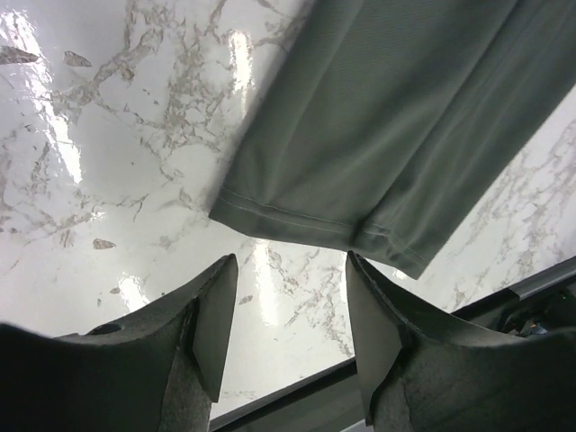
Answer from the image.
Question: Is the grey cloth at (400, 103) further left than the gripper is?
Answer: no

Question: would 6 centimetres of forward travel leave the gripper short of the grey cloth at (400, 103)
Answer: yes

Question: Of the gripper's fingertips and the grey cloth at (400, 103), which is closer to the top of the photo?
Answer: the grey cloth at (400, 103)

